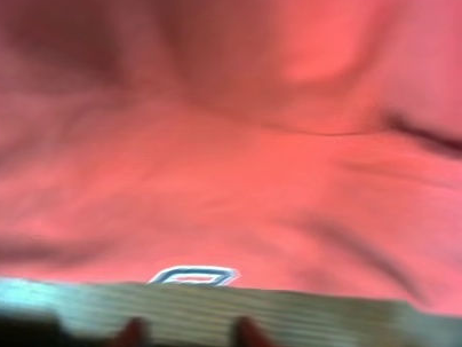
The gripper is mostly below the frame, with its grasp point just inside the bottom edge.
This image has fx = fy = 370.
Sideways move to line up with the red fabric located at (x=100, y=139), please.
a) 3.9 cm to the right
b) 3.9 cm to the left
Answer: b) 3.9 cm to the left
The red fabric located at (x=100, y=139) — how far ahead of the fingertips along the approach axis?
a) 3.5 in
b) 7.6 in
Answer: a) 3.5 in
